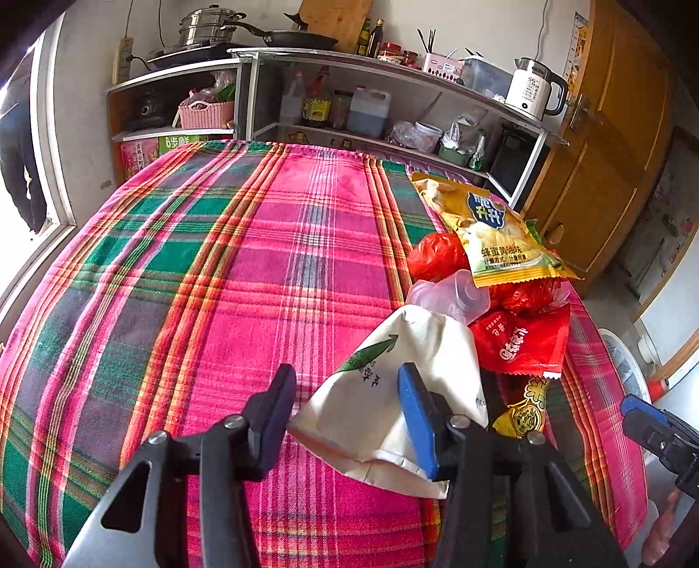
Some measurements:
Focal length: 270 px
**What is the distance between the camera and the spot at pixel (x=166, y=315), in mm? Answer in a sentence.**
Seen from the camera, the spot at pixel (x=166, y=315) lies at a depth of 134mm.

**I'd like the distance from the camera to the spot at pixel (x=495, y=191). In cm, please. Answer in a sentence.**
The z-distance from the camera to the spot at pixel (x=495, y=191) is 97.3cm.

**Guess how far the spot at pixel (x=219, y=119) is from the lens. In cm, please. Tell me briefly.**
The spot at pixel (x=219, y=119) sits 68.9cm from the camera.

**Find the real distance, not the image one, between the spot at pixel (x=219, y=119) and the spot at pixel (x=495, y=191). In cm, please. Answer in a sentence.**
The spot at pixel (x=495, y=191) lies at a distance from the spot at pixel (x=219, y=119) of about 112.9cm.

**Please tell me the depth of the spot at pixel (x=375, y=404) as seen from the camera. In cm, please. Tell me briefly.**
The spot at pixel (x=375, y=404) is at a depth of 10.5cm.

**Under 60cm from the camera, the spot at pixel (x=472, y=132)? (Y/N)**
N.

